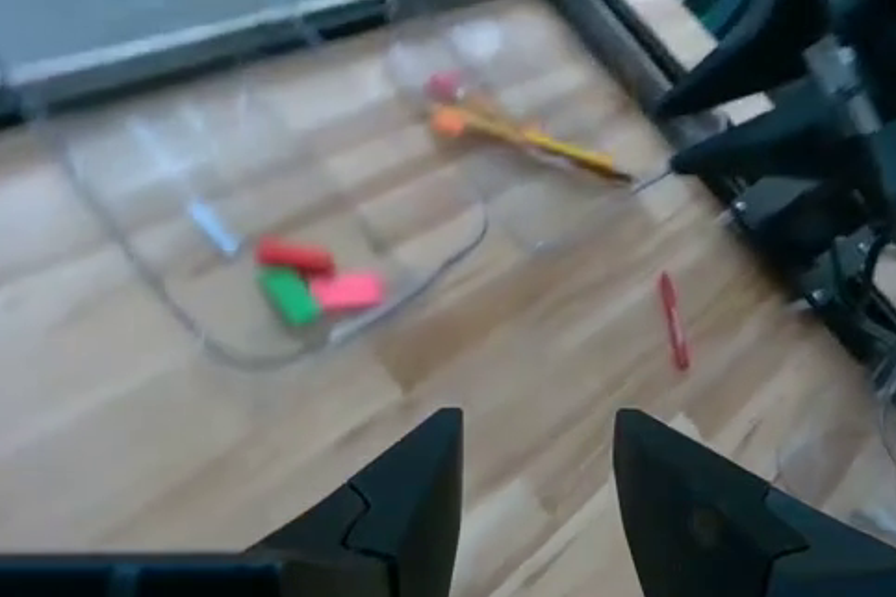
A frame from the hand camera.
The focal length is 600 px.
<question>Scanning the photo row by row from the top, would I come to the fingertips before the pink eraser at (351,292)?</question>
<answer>No.</answer>
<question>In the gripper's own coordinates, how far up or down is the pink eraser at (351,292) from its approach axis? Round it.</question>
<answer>5 cm down.</answer>
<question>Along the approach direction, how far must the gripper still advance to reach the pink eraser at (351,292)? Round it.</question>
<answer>29 cm.</answer>
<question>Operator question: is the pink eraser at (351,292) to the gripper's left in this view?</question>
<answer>Yes.</answer>
